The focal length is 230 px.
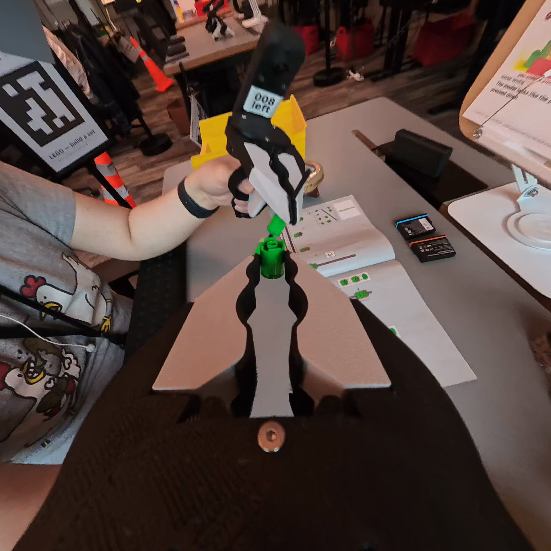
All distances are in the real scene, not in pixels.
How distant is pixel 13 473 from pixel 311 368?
333 mm

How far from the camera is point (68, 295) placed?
366 mm

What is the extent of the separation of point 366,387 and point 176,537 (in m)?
0.050

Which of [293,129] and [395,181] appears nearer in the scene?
[395,181]

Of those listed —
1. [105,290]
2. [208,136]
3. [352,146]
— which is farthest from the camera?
[208,136]

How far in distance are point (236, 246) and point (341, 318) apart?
0.424 meters

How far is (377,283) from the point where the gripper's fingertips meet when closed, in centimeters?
27.4

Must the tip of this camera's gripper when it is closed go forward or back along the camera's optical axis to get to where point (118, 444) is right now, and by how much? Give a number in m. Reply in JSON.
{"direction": "back", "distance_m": 0.101}

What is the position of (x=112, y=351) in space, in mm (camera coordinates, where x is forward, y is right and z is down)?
(407, -287, 133)

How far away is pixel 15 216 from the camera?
0.332 metres

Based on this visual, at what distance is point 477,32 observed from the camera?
242.2 centimetres

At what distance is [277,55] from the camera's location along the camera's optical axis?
221 millimetres

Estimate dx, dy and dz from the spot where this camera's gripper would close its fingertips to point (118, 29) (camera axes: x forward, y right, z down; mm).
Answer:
(4739, -3311, -5194)

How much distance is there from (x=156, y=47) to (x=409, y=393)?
2.253 metres

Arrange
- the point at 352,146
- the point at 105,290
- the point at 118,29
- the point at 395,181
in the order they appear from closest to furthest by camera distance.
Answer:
the point at 105,290
the point at 395,181
the point at 352,146
the point at 118,29

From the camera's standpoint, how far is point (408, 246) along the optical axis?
0.403m

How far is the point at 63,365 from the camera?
1.097 ft

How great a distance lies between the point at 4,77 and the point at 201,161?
54.1 centimetres

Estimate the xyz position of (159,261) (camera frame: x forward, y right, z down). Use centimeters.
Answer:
(48.0, -24.1, -2.9)

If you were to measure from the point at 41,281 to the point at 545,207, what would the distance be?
0.803 m

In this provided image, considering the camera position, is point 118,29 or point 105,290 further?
point 118,29

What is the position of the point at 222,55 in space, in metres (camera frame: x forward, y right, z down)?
(1.344, -0.306, -1.280)

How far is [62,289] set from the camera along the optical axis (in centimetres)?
36.3

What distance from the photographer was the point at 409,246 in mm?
398

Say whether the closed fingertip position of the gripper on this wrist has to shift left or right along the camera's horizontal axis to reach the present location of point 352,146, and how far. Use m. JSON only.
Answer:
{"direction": "right", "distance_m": 0.208}

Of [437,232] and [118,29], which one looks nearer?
[437,232]

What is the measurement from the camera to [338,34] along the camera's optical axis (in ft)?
9.990
